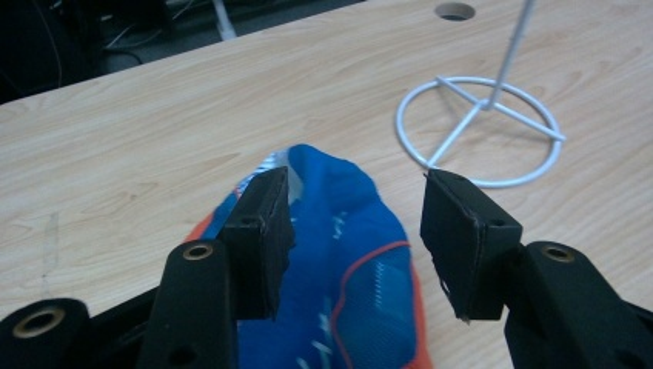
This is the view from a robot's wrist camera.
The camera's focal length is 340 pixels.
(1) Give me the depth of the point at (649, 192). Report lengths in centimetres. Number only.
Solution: 24.9
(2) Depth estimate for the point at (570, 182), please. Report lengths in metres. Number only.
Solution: 0.257
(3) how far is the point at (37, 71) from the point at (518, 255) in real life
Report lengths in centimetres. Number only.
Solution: 147.2
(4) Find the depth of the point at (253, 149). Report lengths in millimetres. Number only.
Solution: 295
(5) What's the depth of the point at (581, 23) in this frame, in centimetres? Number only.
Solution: 38.6
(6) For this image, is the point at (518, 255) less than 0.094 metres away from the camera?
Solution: yes
